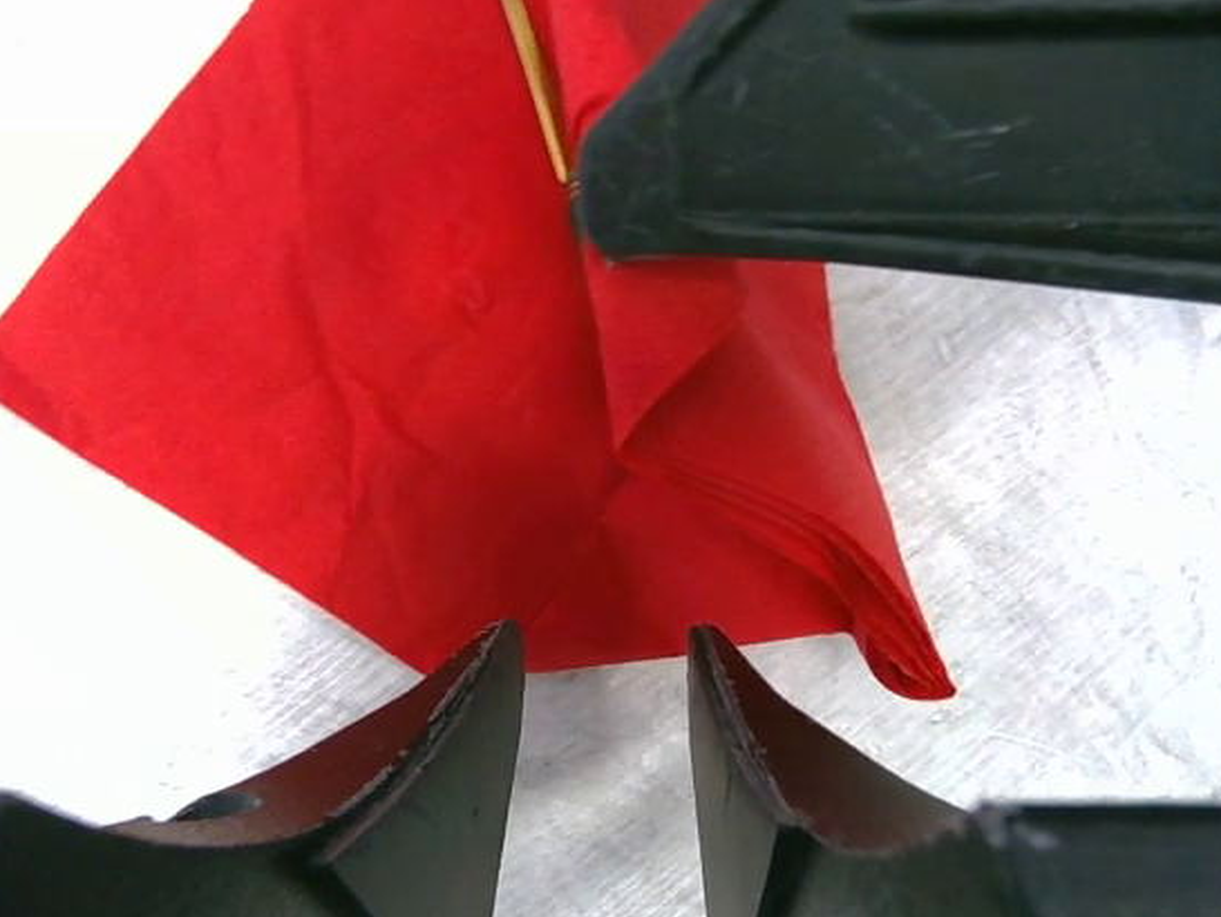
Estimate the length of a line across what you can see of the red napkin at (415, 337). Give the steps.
Real size: about 15.9 cm
Endpoints: (155, 127), (785, 636)
Size in pixels = sqrt((785 - 155)^2 + (636 - 127)^2) = 810 px
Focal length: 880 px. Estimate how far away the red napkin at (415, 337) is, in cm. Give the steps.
Depth = focal length * real size / size in pixels = 880 * 15.9 / 810 = 17.3 cm
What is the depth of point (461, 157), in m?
0.17
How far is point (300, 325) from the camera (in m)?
0.17
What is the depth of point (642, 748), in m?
0.19
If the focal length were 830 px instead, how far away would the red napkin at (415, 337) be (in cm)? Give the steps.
Depth = focal length * real size / size in pixels = 830 * 15.9 / 810 = 16.3 cm
